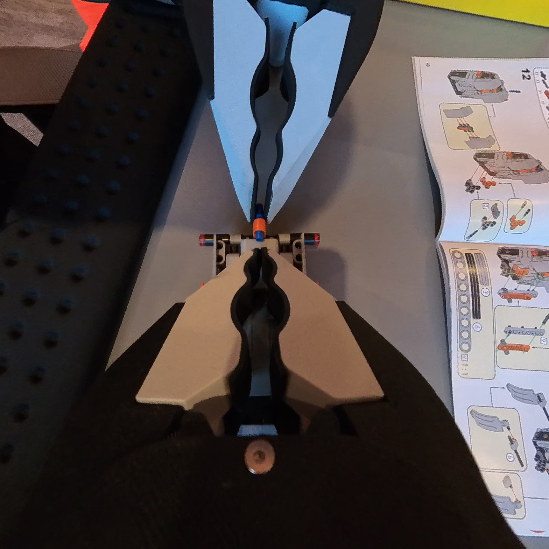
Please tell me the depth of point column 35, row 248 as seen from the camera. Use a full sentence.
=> Seen from the camera, point column 35, row 248 lies at a depth of 6.6in.
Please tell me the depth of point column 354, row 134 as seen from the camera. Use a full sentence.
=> Seen from the camera, point column 354, row 134 lies at a depth of 8.8in.
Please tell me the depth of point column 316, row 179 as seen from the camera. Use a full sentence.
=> Seen from the camera, point column 316, row 179 lies at a depth of 8.4in.
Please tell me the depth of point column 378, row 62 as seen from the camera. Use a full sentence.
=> Seen from the camera, point column 378, row 62 lies at a depth of 9.6in.
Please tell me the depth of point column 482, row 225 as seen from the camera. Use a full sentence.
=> Seen from the camera, point column 482, row 225 lies at a depth of 7.7in.
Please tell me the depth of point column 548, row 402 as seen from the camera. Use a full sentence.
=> Seen from the camera, point column 548, row 402 lies at a depth of 6.9in.
